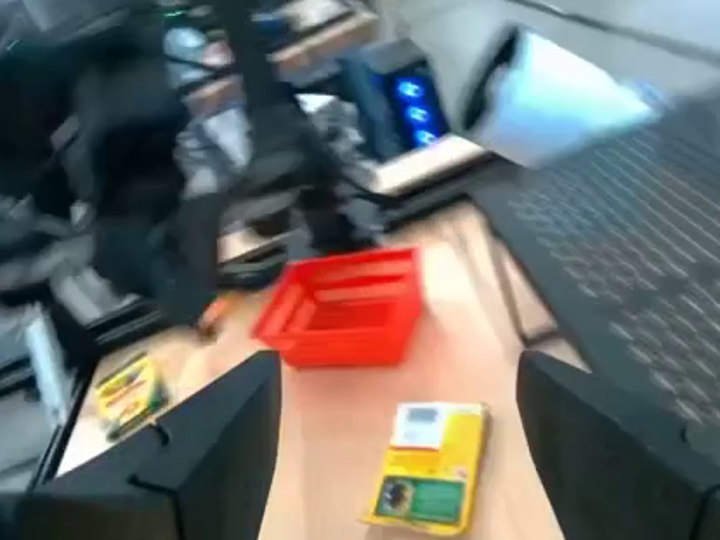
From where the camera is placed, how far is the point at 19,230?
0.289 metres

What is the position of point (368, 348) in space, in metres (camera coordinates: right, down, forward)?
(0.008, 0.069, 0.500)

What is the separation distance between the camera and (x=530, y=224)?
331 mm

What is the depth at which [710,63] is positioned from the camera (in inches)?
95.21

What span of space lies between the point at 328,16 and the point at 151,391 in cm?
155.5

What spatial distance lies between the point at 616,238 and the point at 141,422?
50.2 cm

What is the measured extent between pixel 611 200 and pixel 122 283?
0.911 ft

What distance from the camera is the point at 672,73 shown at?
2.479 metres

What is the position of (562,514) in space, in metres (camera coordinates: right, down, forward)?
(0.032, 0.039, 0.089)

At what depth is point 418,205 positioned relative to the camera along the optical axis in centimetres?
68.0

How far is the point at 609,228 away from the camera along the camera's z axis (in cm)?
30.0

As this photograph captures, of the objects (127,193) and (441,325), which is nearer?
(127,193)

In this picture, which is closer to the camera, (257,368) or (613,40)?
(257,368)

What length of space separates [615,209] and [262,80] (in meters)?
0.395

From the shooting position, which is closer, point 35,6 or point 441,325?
point 35,6

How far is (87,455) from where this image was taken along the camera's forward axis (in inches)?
22.83

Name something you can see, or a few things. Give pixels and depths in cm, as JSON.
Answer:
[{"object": "yellow-green printed box", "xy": [429, 467], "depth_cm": 39.6}]

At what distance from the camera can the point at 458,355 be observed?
1.596 ft
